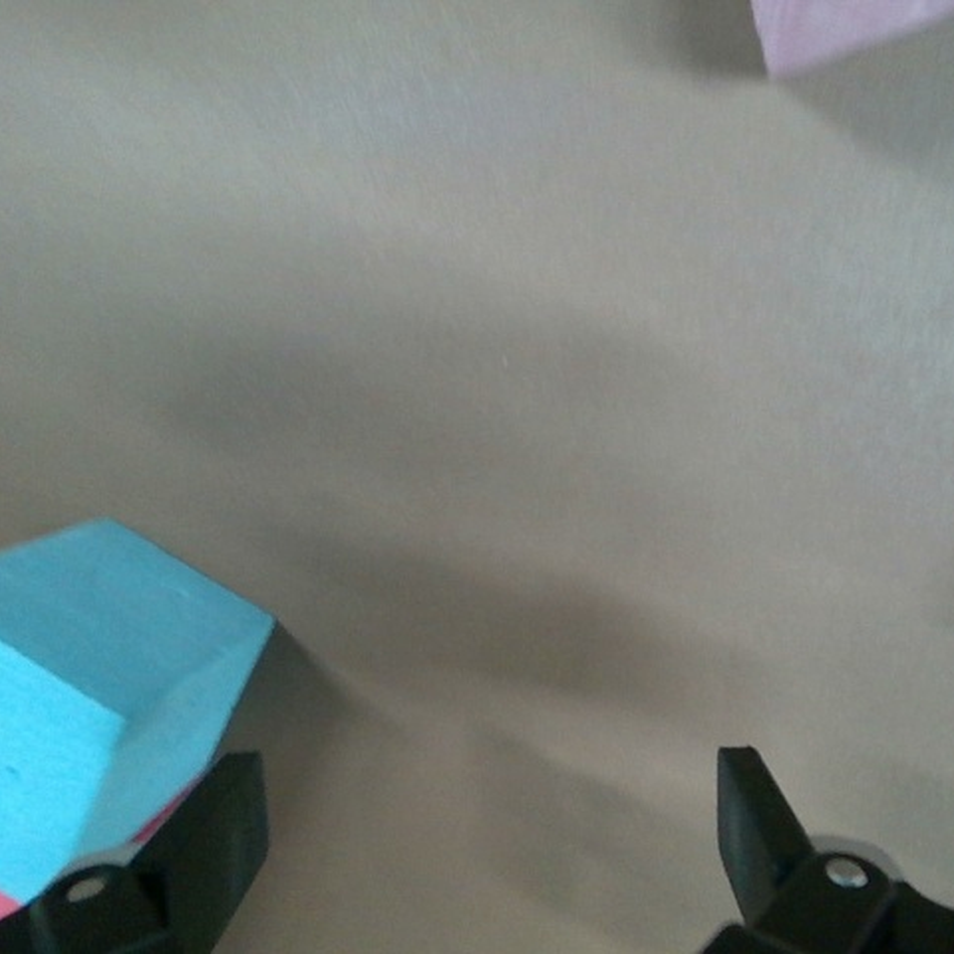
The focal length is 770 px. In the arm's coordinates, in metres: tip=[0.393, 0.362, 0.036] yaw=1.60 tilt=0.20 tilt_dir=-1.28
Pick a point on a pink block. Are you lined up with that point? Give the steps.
Pink block: at (805, 34)
Where the gripper would land: (532, 677)
Offset right in the picture: about 0.061 m
Offset up in the picture: about 0.149 m
Picture right, in the arm's axes = (cos(yaw), sin(yaw)) = (cos(1.60), sin(1.60)) = (-0.029, 1.000)
Picture up, in the arm's axes = (-sin(yaw), cos(yaw)) = (-1.000, -0.029)
Move = offset right * picture right + offset up * picture up = 0.061 * (-0.029, 1.000) + 0.149 * (-1.000, -0.029) = (-0.151, 0.057) m
Goal = tip + move = (0.393, 0.362) + (-0.151, 0.057) = (0.242, 0.419) m
Distance to move = sqrt((-0.151)^2 + 0.057^2) = 0.161 m
Lined up (within 0.02 m)? 0.161 >= 0.02, so no
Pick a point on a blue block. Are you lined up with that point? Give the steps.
Blue block: at (76, 664)
Where the gripper would land: (532, 677)
Offset right in the picture: about -0.088 m
Offset up in the picture: about 0.021 m
Picture right, in the arm's axes = (cos(yaw), sin(yaw)) = (cos(1.60), sin(1.60)) = (-0.029, 1.000)
Picture up, in the arm's axes = (-sin(yaw), cos(yaw)) = (-1.000, -0.029)
Move = offset right * picture right + offset up * picture up = -0.088 * (-0.029, 1.000) + 0.021 * (-1.000, -0.029) = (-0.018, -0.089) m
Goal = tip + move = (0.393, 0.362) + (-0.018, -0.089) = (0.375, 0.273) m
Distance to move = sqrt((-0.018)^2 + (-0.089)^2) = 0.091 m
Lined up (within 0.02 m)? 0.091 >= 0.02, so no
